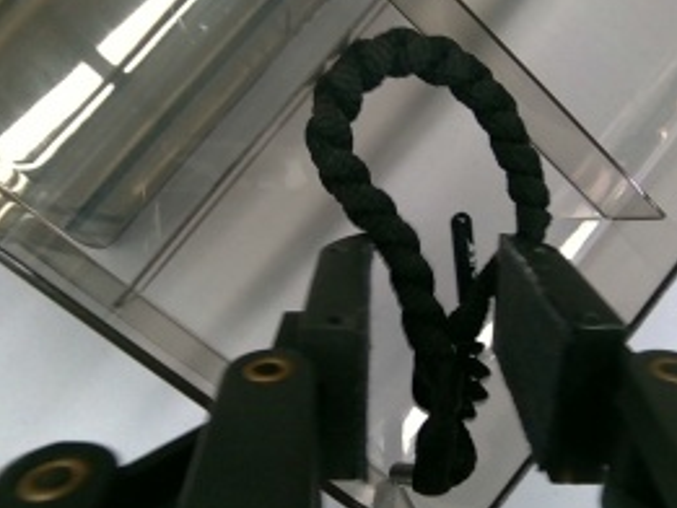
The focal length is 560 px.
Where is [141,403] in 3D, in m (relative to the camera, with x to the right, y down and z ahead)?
(-0.059, 0.045, 0.170)

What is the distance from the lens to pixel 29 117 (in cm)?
16.7

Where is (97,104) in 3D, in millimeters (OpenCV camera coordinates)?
(-70, -43, 169)

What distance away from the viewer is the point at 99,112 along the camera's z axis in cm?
16.9

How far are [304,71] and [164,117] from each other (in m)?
0.04

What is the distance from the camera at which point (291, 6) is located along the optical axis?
175 millimetres

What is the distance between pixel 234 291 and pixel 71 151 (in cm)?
6.1

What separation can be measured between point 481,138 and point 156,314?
114 millimetres

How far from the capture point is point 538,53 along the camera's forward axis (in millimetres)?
180

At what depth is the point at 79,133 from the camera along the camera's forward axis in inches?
6.62

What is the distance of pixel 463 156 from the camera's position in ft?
0.59

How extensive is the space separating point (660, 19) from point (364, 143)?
0.11 meters

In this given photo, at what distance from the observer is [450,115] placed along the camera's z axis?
0.588 ft

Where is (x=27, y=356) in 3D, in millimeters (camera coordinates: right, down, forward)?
(-90, 30, 167)

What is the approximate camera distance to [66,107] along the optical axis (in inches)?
6.61

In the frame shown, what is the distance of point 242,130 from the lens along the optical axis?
17.3 cm

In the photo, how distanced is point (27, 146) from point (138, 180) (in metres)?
0.03

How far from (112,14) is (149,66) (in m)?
0.02
